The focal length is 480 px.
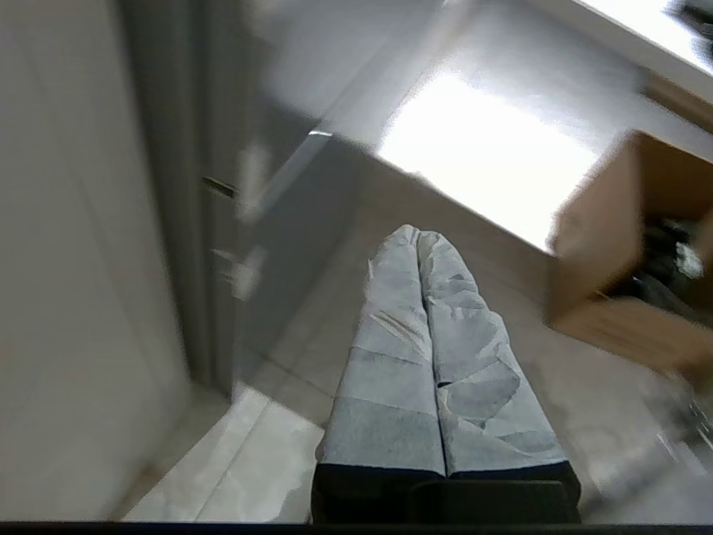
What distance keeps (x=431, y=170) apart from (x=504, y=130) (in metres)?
0.402

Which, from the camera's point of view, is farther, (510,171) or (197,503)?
(510,171)

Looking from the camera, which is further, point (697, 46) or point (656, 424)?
point (656, 424)

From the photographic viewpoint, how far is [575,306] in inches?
50.10

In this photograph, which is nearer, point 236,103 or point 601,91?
point 236,103

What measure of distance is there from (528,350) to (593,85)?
1343 millimetres

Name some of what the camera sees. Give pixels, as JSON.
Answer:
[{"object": "cardboard box", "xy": [648, 252]}]

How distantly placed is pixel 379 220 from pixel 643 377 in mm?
950

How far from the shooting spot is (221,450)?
112.8 centimetres

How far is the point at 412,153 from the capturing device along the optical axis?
165.9cm

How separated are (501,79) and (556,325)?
1078 mm

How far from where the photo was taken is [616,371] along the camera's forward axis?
1.438m

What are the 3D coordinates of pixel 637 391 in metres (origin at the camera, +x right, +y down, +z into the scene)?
(0.853, 0.375, 1.420)

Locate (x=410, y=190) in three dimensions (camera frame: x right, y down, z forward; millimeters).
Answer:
(178, -251, 1586)

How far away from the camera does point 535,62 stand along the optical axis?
2.045 metres

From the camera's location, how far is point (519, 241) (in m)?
1.588

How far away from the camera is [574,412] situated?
134.5 cm

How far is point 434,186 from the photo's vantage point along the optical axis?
5.301 ft
